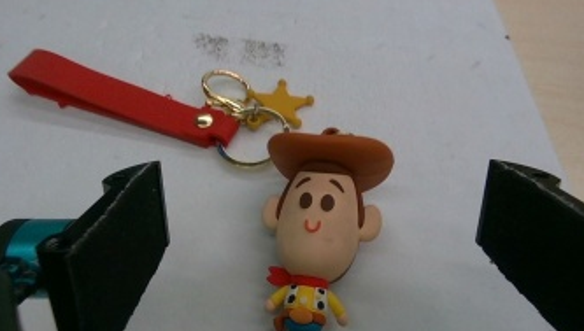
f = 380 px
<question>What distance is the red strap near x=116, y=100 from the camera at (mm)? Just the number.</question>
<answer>163</answer>
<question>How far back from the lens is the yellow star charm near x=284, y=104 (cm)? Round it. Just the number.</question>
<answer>17</answer>
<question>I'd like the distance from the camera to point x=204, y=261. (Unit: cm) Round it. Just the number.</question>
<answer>12</answer>
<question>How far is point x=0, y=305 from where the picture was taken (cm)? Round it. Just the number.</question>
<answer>5</answer>
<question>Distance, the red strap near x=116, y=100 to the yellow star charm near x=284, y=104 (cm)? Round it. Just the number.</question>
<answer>7</answer>
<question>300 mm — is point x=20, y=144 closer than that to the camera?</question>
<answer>Yes.</answer>
